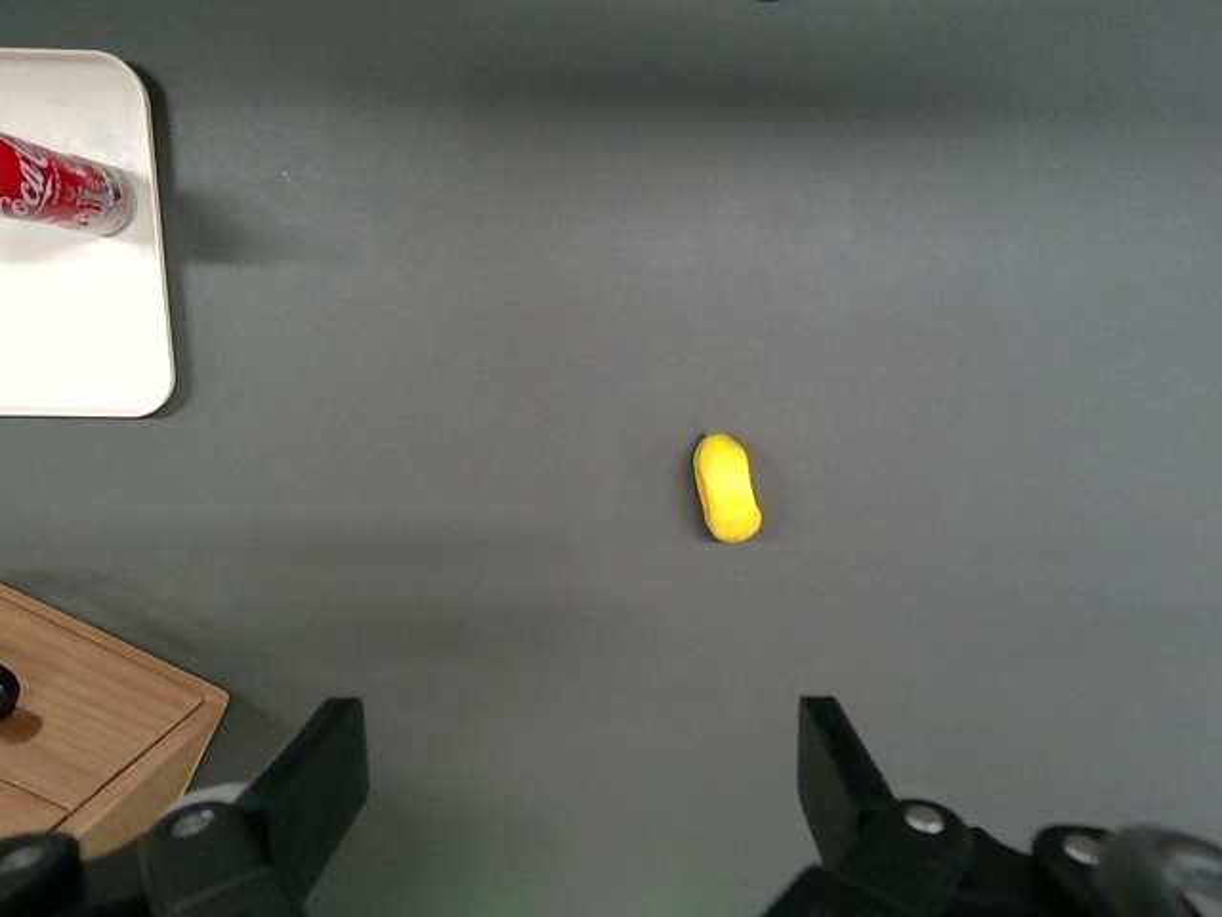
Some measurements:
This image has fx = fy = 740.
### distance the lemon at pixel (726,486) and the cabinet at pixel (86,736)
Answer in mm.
489 millimetres

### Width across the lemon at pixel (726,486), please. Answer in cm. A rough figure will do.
It's about 4 centimetres across.

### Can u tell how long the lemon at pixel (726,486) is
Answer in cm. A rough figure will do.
Around 9 centimetres long.

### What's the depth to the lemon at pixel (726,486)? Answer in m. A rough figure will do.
Somewhere near 0.56 metres.

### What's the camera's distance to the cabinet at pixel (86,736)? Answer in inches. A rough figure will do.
Roughly 20 inches.

